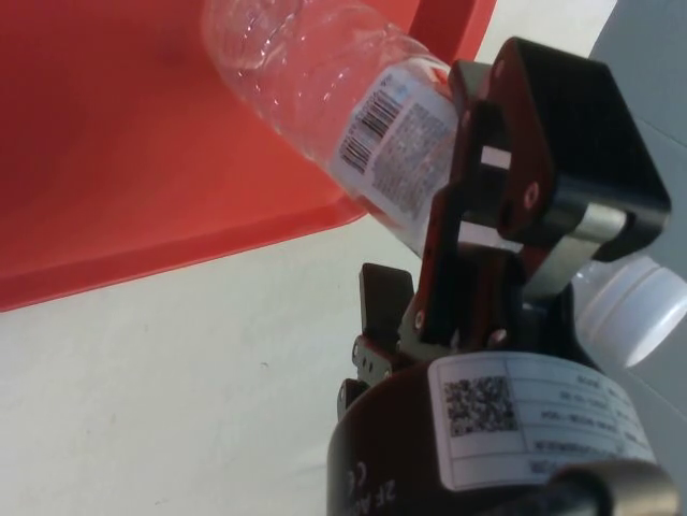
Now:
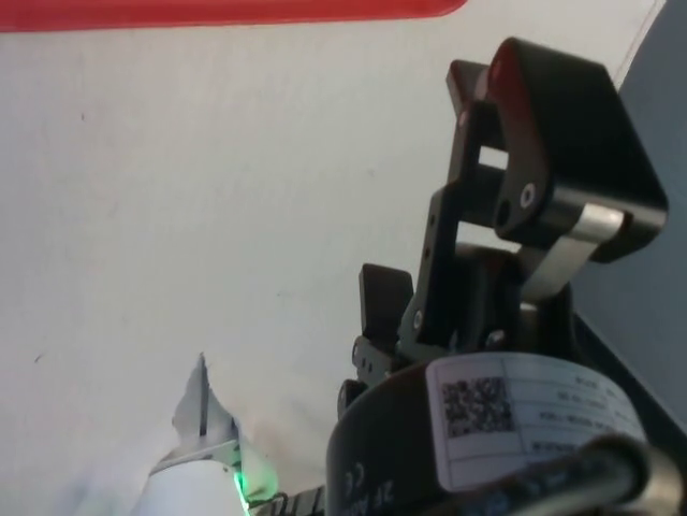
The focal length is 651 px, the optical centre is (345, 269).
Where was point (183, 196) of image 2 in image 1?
[45, 449]
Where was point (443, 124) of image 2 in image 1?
[339, 305]
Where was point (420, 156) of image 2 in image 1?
[315, 337]
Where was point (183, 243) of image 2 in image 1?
[43, 494]
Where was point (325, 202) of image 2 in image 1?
[215, 405]
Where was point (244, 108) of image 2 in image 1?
[126, 345]
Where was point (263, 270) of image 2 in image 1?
[140, 487]
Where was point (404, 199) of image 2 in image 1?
[296, 378]
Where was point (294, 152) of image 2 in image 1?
[183, 370]
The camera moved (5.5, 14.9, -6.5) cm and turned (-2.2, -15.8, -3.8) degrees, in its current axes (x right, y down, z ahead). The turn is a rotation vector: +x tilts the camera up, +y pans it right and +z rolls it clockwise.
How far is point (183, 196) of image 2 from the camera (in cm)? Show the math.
Match in image 1: (45, 449)
Lens distortion: small
Without the rotation = (45, 449) rotated by (2.2, 15.8, 3.8) degrees = (235, 396)
Parallax in y = 396 - 196 = 200 px
Pixels from centre = 396 - 269 = 127 px
Depth = (focal length * move down - pixels from centre * move ahead) / parallax = (651 * 14.9 - 127 * (-6.5)) / 200 = (9699.9 - (-825.5)) / 200 = 10525.4 / 200 = 52.6 cm
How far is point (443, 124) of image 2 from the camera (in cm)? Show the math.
Match in image 1: (339, 305)
Lens distortion: small
Without the rotation = (339, 305) rotated by (2.2, 15.8, 3.8) degrees = (521, 286)
Parallax in y = 286 - 124 = 162 px
Pixels from centre = 286 - 269 = 17 px
Depth = (focal length * move down - pixels from centre * move ahead) / parallax = (651 * 14.9 - 17 * (-6.5)) / 162 = (9699.9 - (-110.5)) / 162 = 9810.4 / 162 = 60.6 cm
